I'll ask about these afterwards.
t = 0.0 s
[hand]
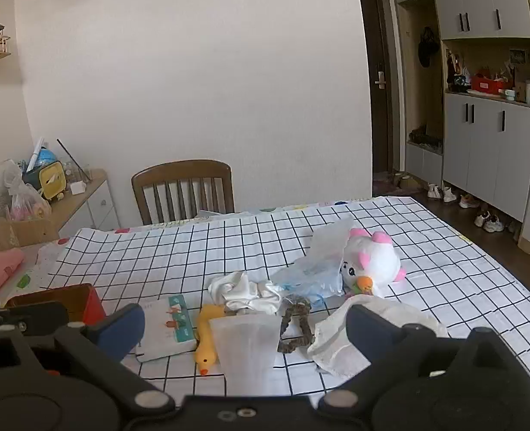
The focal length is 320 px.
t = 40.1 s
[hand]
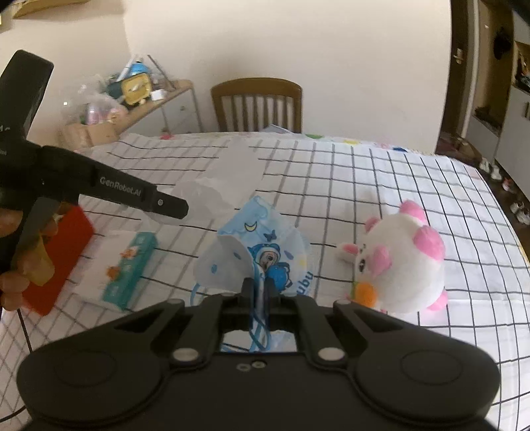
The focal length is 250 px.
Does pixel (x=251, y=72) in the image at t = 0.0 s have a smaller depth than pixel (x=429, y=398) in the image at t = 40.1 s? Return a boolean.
false
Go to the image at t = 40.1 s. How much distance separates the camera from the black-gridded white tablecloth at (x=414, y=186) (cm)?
36.0 cm
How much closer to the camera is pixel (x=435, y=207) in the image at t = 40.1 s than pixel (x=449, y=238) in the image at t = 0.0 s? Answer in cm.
29.0 cm
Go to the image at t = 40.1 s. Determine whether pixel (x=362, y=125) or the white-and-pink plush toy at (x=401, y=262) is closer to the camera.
the white-and-pink plush toy at (x=401, y=262)
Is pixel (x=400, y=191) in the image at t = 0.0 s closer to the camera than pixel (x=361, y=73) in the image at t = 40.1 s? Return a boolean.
false
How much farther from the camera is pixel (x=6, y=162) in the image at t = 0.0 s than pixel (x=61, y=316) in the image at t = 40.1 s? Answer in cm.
61.0 cm
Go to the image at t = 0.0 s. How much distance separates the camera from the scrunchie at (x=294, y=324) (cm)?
43.7 cm
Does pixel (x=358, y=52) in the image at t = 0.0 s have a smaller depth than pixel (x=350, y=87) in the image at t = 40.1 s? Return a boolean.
false
